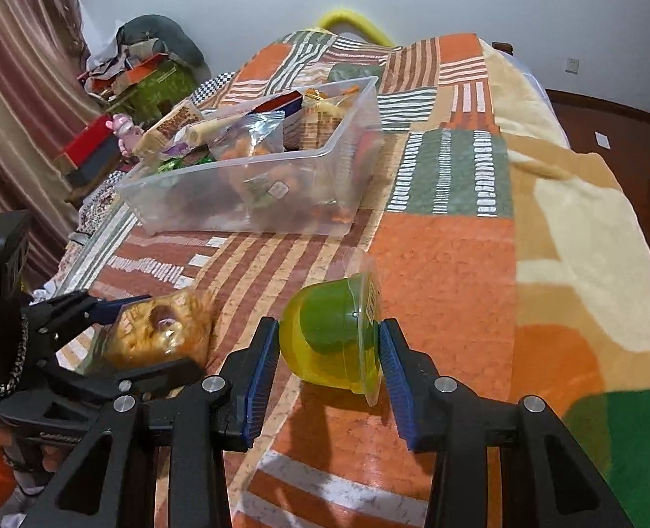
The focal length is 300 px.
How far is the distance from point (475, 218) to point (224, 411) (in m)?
0.19

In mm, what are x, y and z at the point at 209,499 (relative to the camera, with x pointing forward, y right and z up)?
(41, -22, -45)

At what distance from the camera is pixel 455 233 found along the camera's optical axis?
0.19 meters

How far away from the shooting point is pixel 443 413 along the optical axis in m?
0.07

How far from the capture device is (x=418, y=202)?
0.22 metres

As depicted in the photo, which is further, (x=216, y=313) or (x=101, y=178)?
(x=101, y=178)

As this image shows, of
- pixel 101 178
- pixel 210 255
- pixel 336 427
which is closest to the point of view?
pixel 336 427

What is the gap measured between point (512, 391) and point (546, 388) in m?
0.02

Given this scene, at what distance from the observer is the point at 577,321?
12.4 cm

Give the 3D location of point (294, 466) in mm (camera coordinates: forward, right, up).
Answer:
(114, -14, -91)

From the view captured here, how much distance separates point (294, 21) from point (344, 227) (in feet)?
5.17

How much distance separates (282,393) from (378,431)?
0.05m

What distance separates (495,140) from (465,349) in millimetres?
199

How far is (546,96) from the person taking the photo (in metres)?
0.40

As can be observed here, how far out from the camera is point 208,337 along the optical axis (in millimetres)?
180

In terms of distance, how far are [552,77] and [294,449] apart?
190.1 cm

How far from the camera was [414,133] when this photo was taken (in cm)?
28.2

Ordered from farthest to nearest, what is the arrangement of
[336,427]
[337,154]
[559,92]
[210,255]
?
[559,92] → [210,255] → [337,154] → [336,427]

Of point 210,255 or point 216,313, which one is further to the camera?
point 210,255

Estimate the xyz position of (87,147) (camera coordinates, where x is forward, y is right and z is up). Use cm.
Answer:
(85.3, -92.9, 44.4)

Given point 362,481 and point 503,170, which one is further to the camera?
point 503,170

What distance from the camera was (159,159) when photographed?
0.27 m

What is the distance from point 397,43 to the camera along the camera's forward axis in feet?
3.95
